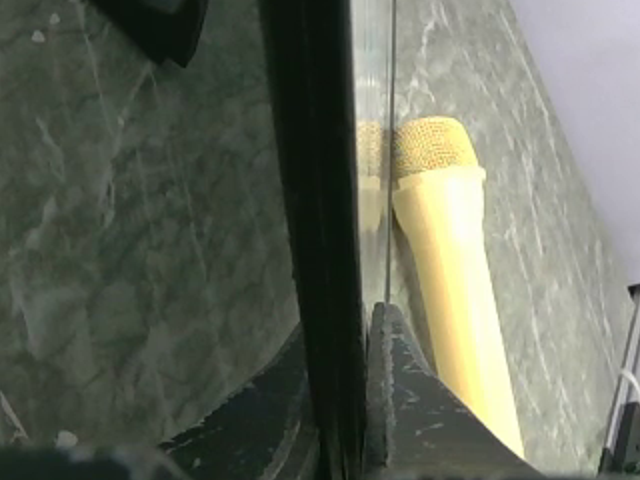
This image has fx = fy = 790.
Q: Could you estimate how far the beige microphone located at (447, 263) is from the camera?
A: 36.4 centimeters
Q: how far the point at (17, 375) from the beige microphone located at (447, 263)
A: 20.9 centimeters
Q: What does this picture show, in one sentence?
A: It shows a close view of a pale yellow microphone lying on a green marbled surface, with a dark upright bar in the foreground.
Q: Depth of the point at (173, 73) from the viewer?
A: 29.1 centimeters
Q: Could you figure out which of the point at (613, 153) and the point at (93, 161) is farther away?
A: The point at (613, 153)
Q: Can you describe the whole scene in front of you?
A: A pale yellow microphone lies on a dark green, marble-patterned surface, to the right of a dark vertical bar that runs down the middle of the view. A clear, shiny panel beside the bar reflects part of the microphone's head, and worn dark gripper parts show at the bottom. There is a pale, plain area in the top right corner and part of a dark object at the top left.
